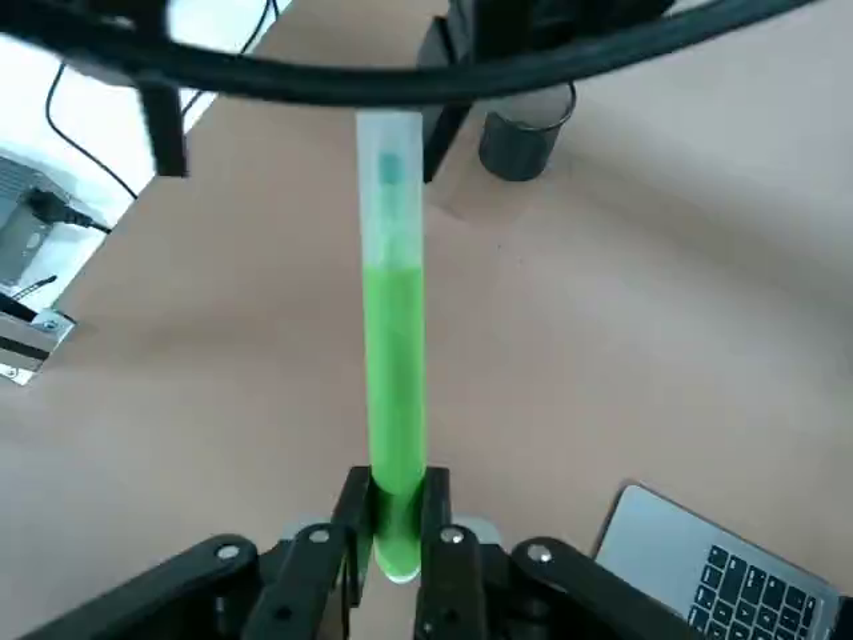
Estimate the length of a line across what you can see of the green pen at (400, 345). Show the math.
True span ≈ 1.5 cm
Edge pixels: (366, 347), (424, 345)
Apparent span = √((424 - 366)² + (347 - 345)²) = 58 px
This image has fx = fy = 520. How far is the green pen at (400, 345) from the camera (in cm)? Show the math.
Depth = focal length · true span / apparent span = 520 · 1.5 / 58 = 13.4 cm
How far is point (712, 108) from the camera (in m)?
0.622
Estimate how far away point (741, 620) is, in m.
0.464
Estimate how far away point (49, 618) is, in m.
0.461
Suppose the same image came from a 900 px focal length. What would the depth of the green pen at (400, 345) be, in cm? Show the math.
Depth = focal length · true span / apparent span = 900 · 1.5 / 58 = 23.3 cm
